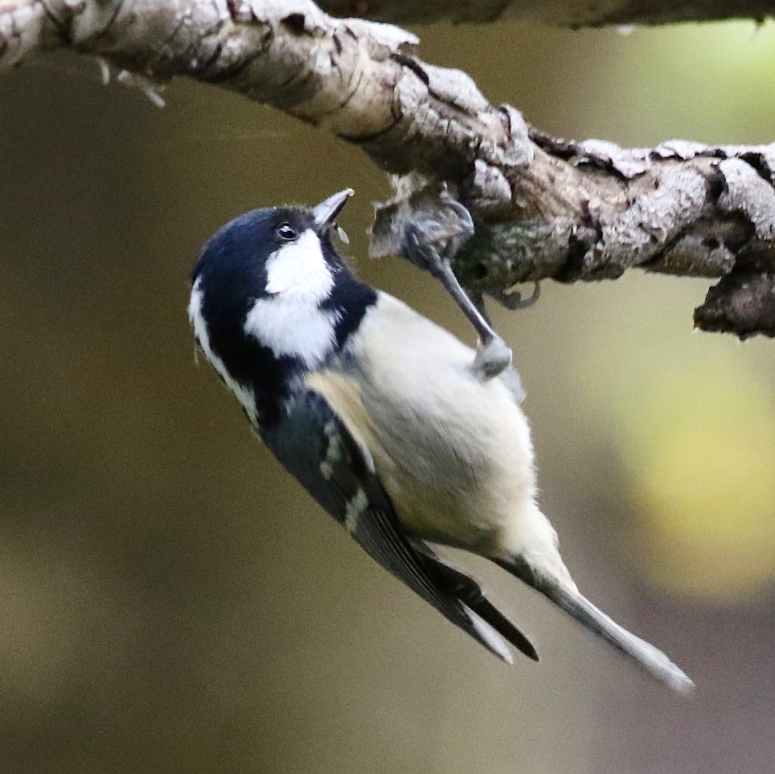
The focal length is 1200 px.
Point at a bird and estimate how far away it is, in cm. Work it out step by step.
Position in the image: (386, 421)
Edge pixels: (215, 231), (684, 692)
Apparent size = sqrt((684 - 215)^2 + (692 - 231)^2) = 658 px
True size: about 9.8 cm
Depth = focal length * true size / apparent size = 1200 * 9.8 / 658 = 17.9 cm
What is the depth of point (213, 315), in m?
0.17
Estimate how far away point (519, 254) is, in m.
0.17
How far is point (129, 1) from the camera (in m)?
0.13
